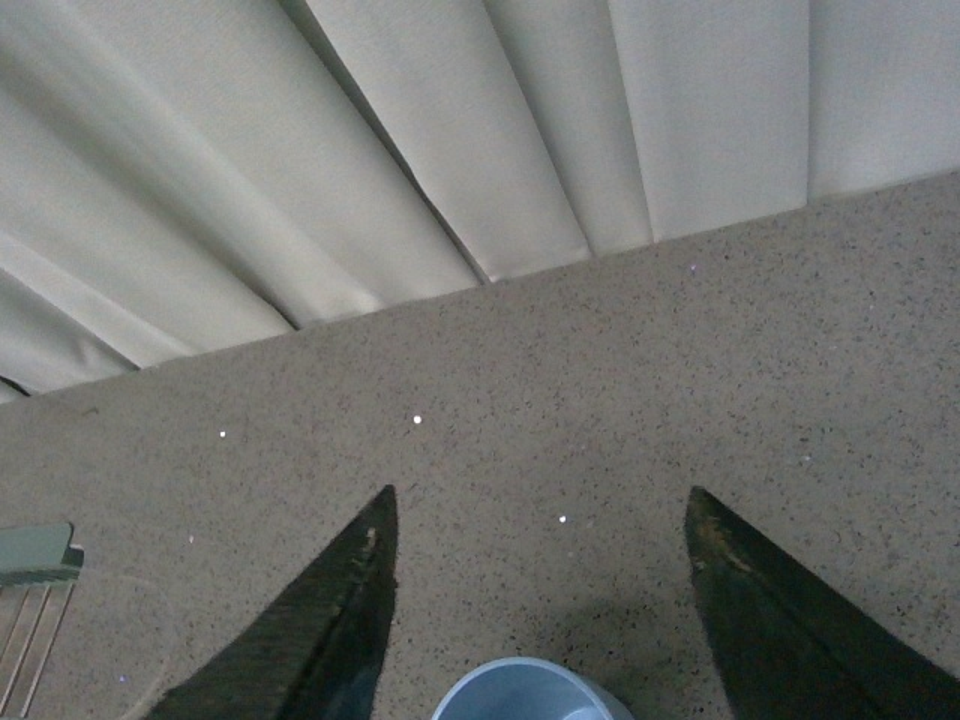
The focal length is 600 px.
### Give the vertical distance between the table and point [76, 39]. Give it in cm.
Approx. 25.7 centimetres.

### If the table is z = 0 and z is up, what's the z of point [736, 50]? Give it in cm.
Approx. 13.3 centimetres.

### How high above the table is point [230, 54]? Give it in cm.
Approx. 22.4 centimetres.

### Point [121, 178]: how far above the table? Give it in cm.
Approx. 17.4 centimetres.

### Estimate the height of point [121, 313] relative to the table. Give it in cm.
Approx. 7.5 centimetres.

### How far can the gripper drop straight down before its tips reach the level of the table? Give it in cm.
Approx. 24.4 centimetres.

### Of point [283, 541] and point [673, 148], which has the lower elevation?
Point [283, 541].

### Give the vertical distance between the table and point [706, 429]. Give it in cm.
Approx. 0.0 centimetres.

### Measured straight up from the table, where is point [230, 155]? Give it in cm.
Approx. 17.3 centimetres.

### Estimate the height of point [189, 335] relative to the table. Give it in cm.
Approx. 3.0 centimetres.

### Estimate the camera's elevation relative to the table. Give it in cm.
Approx. 33.7 centimetres.

